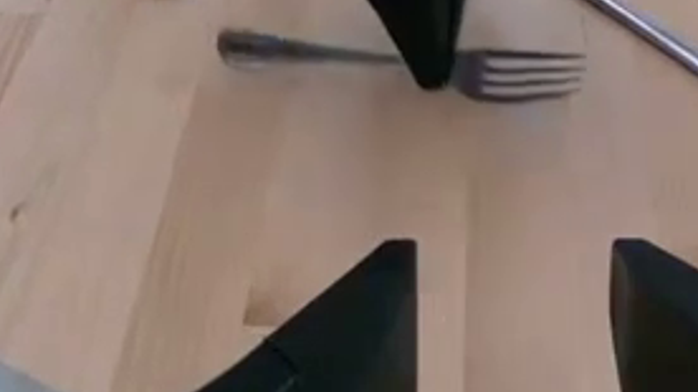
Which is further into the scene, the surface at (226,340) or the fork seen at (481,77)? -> the fork seen at (481,77)
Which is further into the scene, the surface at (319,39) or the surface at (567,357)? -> the surface at (319,39)
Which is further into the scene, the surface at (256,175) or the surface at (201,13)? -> the surface at (201,13)
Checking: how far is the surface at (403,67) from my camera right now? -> approximately 442 millimetres
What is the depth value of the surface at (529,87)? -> approximately 434 millimetres
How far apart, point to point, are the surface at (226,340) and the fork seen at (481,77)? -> approximately 192 millimetres
